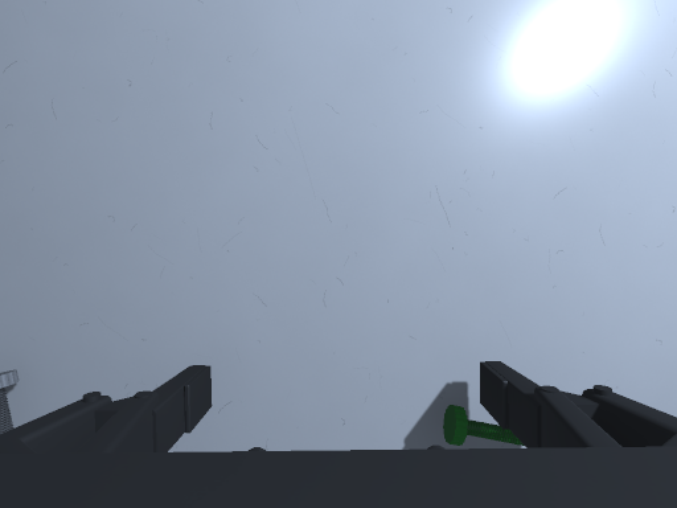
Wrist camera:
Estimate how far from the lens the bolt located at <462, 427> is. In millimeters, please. 144 mm
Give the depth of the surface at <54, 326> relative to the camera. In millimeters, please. 156 mm
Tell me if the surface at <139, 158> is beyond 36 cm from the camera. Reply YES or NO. NO
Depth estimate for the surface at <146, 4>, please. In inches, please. 6.2 in
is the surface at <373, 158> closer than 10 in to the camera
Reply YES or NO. YES
